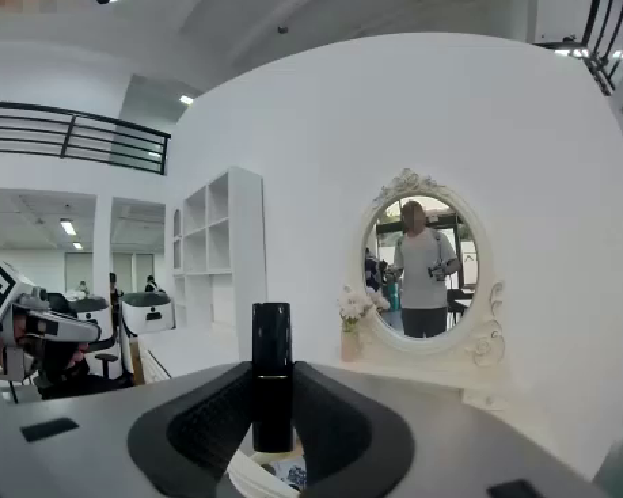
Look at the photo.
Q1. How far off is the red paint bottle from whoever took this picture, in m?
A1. red paint bottle not found

Q2. is there an upright black tube here
Yes or no?
A2. yes

